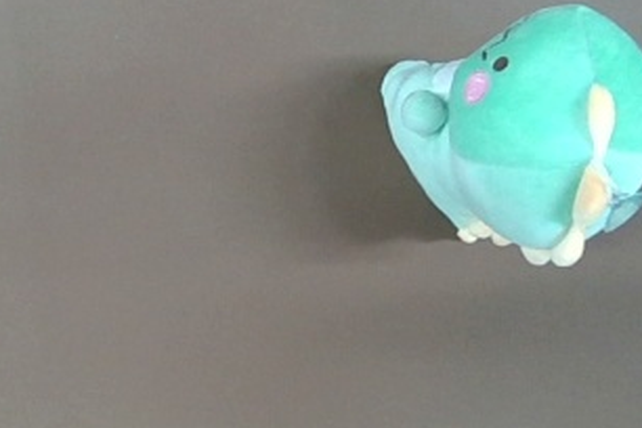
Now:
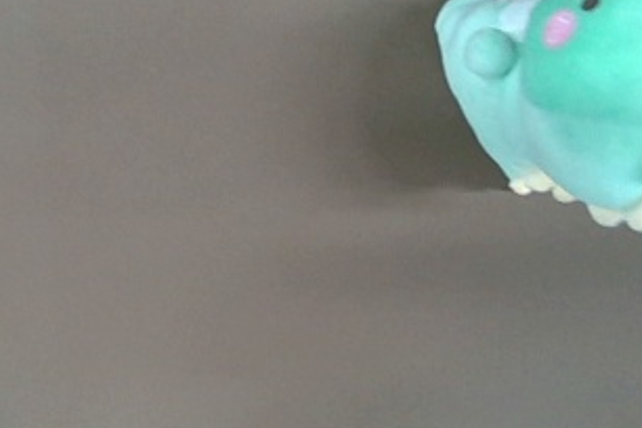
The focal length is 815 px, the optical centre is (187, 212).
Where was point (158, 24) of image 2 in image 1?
[128, 96]
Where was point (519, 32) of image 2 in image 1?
[447, 92]
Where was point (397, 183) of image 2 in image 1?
[355, 236]
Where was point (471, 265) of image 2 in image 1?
[429, 312]
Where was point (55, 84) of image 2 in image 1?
[35, 154]
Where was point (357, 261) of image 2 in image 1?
[322, 311]
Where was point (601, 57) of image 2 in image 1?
[512, 111]
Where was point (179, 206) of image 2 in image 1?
[153, 264]
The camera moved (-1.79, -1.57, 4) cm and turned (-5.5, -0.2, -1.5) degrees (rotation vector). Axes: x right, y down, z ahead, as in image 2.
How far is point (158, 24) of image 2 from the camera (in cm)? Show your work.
In image 1: (128, 96)
Lens distortion: small
Without the rotation = (128, 96) rotated by (5.5, 0.2, 1.5) degrees = (134, 13)
Shift in x = 134 − 158 = -24 px
Pixels from centre = 134 − 187 = -53 px
Depth = (focal length × move right − pixels from centre × move ahead) ÷ shift = (815 × (-1.79) − (-53) × 4) ÷ (-24) = (-1458.85 − (-212)) ÷ (-24) = -1246.85 ÷ (-24) = 52.0 cm
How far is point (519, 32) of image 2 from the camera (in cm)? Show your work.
In image 1: (447, 92)
Lens distortion: small
Without the rotation = (447, 92) rotated by (5.5, 0.2, 1.5) degrees = (459, 18)
Shift in x = 459 − 519 = -60 px
Pixels from centre = 459 − 187 = 272 px
Depth = (focal length × move right − pixels from centre × move ahead) ÷ shift = (815 × (-1.79) − 272 × 4) ÷ (-60) = (-1458.85 − 1088) ÷ (-60) = -2546.85 ÷ (-60) = 42.4 cm
